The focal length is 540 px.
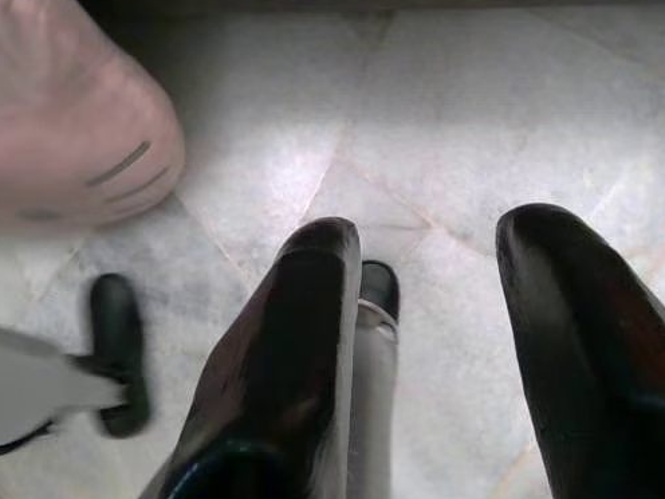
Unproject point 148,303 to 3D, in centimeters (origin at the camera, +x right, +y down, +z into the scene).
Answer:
(-21.4, 6.2, 64.7)

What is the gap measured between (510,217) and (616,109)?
62.2 centimetres

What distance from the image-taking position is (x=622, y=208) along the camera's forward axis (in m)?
0.616

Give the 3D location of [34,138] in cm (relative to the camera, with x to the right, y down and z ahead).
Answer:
(-22.1, -8.3, 40.9)

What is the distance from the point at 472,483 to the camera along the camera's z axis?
633 millimetres

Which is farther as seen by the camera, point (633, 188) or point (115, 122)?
point (633, 188)

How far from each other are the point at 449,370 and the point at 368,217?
0.658ft

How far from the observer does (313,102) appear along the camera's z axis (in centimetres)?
63.0

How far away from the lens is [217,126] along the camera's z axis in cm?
63.1

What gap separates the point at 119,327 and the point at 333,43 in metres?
0.404

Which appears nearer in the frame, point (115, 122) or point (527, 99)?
point (115, 122)

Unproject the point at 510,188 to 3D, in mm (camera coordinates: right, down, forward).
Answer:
(207, -71, 624)

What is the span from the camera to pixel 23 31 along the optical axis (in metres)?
0.339

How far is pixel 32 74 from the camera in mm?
366

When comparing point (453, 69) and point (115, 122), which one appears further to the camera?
point (453, 69)

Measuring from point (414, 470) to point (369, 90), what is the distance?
442mm

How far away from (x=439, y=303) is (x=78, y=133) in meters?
0.411

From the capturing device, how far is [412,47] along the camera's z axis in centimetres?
62.6

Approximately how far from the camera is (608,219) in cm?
61.5

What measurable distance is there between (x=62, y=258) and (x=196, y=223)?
0.161 metres

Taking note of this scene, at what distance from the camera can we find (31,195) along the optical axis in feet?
1.522
